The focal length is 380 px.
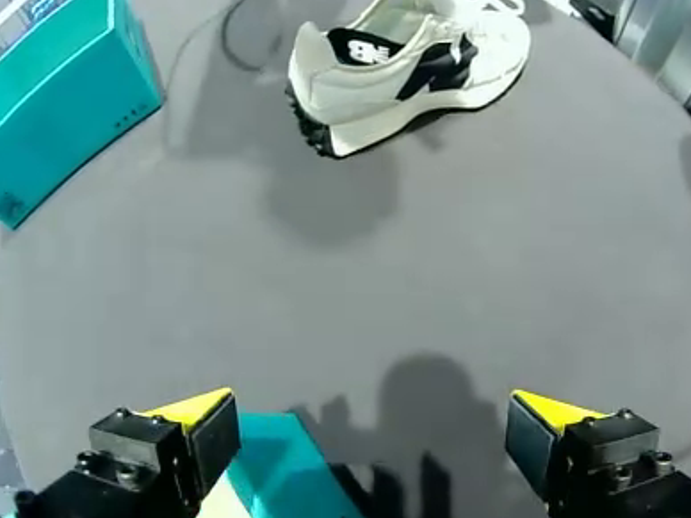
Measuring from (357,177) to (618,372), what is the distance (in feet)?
0.95

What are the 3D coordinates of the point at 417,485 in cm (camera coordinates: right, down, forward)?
(4.8, 16.3, 23.3)

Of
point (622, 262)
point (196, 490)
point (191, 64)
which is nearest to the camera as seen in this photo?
point (196, 490)

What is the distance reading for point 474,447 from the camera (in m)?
0.24

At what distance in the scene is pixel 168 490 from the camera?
2.30 inches

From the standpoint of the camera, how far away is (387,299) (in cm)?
29.2

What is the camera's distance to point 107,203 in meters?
0.38

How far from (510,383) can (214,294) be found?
0.825ft

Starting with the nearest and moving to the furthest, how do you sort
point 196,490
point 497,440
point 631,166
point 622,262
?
point 196,490 < point 497,440 < point 622,262 < point 631,166

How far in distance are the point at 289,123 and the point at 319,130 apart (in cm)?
6.2

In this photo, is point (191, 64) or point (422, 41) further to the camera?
point (191, 64)

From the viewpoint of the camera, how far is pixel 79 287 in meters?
0.34

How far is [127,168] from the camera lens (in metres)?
0.39

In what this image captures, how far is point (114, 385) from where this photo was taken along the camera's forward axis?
291mm

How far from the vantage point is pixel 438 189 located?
12.80 inches

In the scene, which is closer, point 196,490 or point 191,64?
point 196,490

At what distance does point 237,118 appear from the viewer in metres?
0.39

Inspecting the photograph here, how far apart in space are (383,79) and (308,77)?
62 mm

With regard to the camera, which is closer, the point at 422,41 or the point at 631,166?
the point at 422,41

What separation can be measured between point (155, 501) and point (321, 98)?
11.91 inches

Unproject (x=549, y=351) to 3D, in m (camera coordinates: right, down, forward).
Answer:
(0.157, 0.073, 0.256)

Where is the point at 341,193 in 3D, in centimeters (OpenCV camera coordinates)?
(-0.5, -5.9, 33.6)

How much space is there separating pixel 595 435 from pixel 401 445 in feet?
0.68
